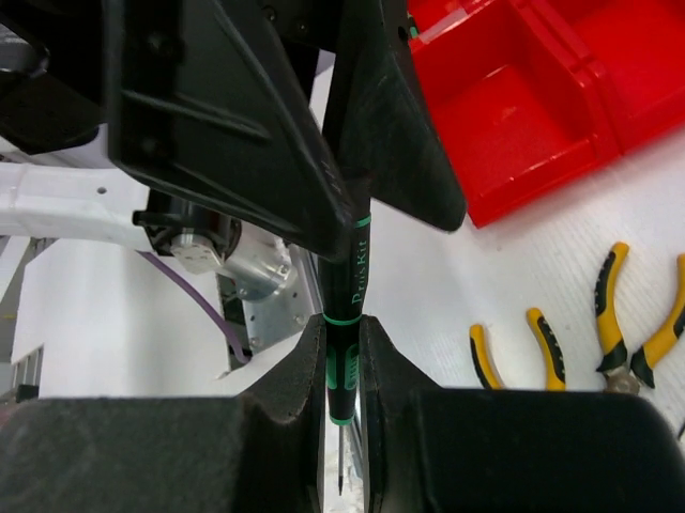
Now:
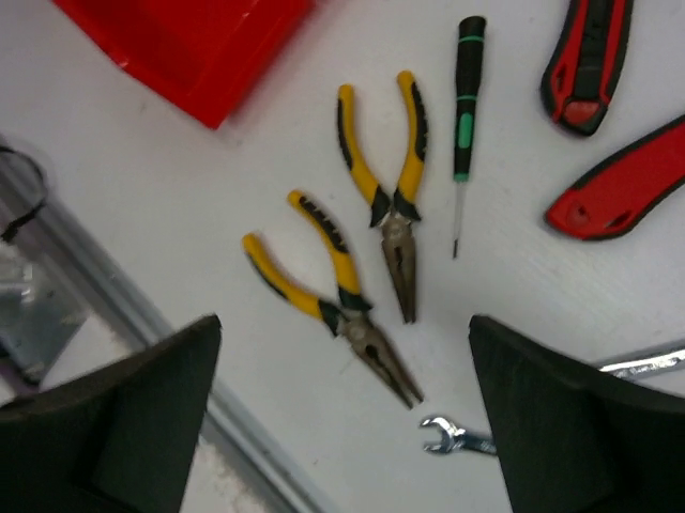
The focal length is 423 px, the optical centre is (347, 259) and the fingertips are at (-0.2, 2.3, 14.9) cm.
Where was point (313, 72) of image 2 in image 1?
[592, 219]
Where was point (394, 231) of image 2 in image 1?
[621, 385]
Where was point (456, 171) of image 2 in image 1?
out of view
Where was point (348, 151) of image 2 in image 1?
[602, 299]
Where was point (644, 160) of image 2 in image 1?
out of view
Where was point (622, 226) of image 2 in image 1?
out of view
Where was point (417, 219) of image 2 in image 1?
[651, 386]
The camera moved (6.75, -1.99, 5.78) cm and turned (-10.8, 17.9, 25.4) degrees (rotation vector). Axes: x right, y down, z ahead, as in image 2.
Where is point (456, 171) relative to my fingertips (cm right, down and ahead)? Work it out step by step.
Same point in image 1: out of view, so can't triangulate
Depth ≈ 26.2 cm
Right of the camera = (x − centre x) × depth ÷ focal length = (456 − 347) × 26.2 ÷ 423 = 6.8 cm
Down from the camera = (y − centre y) × depth ÷ focal length = (171 − 259) × 26.2 ÷ 423 = -5.5 cm
Offset = (right, down, depth) − fingertips = (6.8, -5.5, 26.2) − (-0.2, 2.3, 14.9) = (7.0, -7.8, 11.3) cm
Between the fingers? no
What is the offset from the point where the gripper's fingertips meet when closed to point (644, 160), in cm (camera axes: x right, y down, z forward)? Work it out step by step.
Same point in image 1: out of view, so can't triangulate
Depth ≈ 22.3 cm
Right of the camera ≈ 15.9 cm
Down from the camera ≈ -5.3 cm
Offset = (right, down, depth) − fingertips = (15.9, -5.3, 22.3) − (-0.2, 2.3, 14.9) = (16.1, -7.6, 7.4) cm
Between the fingers? no
